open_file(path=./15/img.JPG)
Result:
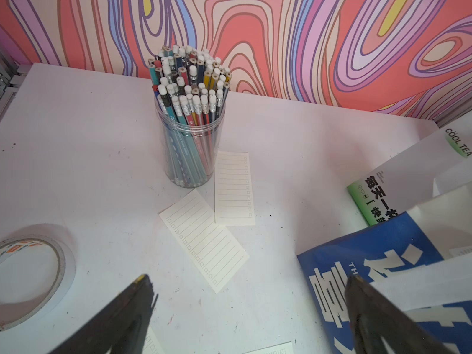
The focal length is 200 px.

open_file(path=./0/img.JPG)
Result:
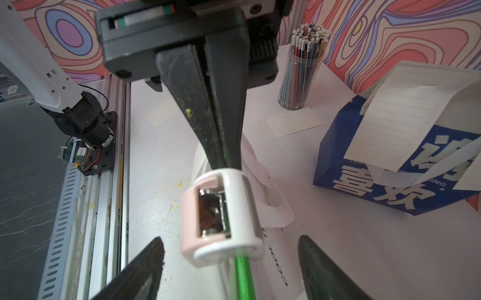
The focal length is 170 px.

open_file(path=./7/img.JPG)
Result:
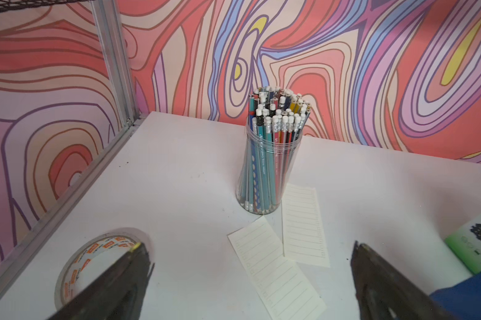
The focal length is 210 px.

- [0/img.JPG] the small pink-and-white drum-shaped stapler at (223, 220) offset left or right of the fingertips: Left: 5 millimetres.
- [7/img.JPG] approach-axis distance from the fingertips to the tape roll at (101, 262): 101 millimetres.
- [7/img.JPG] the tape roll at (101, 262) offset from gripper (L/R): Left: 183 millimetres.
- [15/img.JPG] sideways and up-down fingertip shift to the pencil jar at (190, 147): Left: 72 millimetres / up: 2 millimetres.
